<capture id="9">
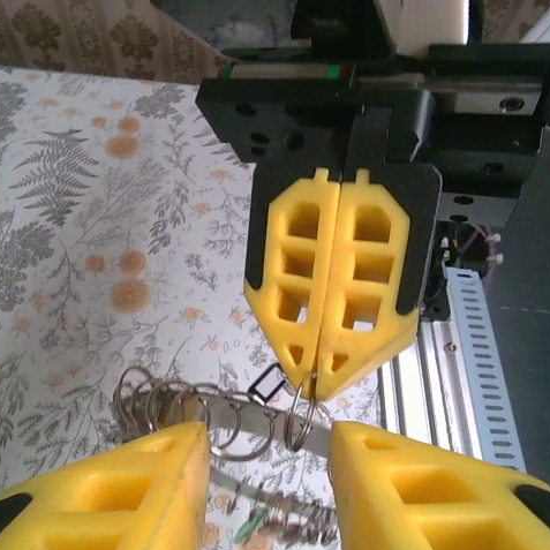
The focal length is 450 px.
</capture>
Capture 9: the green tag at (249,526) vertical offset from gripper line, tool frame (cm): down: 27.3
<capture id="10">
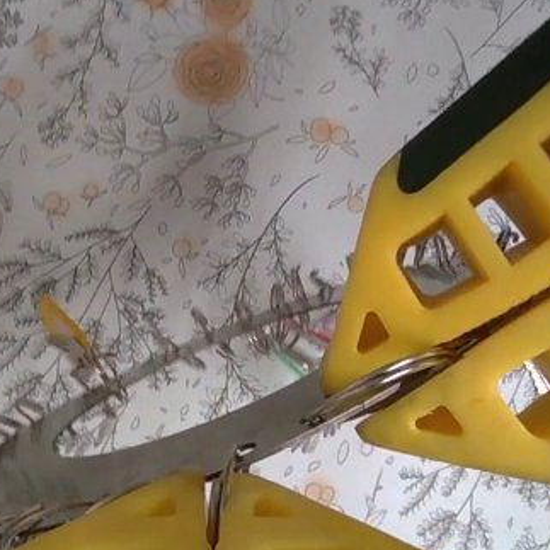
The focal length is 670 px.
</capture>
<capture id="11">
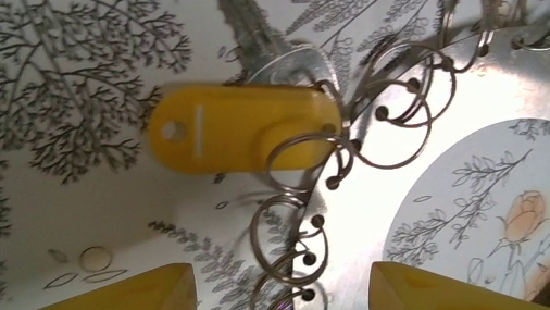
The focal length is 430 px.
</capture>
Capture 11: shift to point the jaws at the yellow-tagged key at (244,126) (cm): left: 1.0 and up: 2.6
